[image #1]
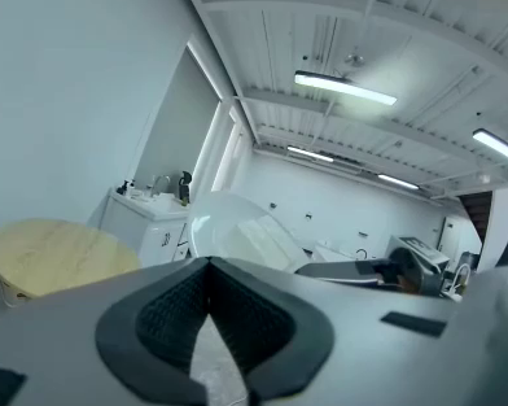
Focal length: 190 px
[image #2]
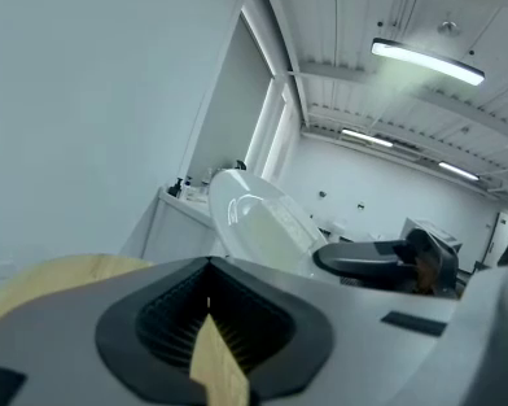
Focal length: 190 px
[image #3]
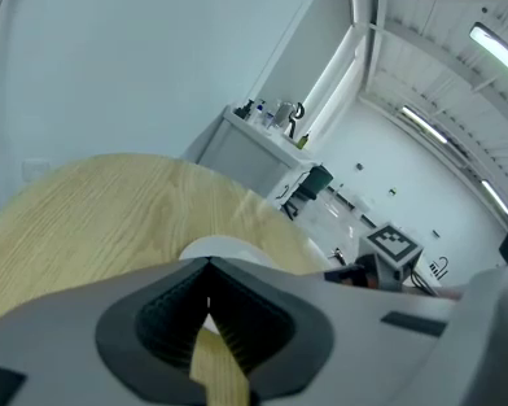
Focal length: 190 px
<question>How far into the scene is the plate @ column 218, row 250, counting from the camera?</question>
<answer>About 0.28 meters.</answer>
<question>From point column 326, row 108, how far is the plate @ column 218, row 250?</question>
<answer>About 3.55 meters apart.</answer>
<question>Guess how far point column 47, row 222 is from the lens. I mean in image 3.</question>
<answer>Somewhere near 0.15 meters.</answer>
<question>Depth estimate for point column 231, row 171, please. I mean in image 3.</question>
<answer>1.07 meters from the camera.</answer>
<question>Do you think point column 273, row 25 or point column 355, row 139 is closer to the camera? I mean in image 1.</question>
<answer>Point column 273, row 25, it seems.</answer>
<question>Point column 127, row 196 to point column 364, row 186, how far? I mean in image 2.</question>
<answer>Around 5.04 meters.</answer>
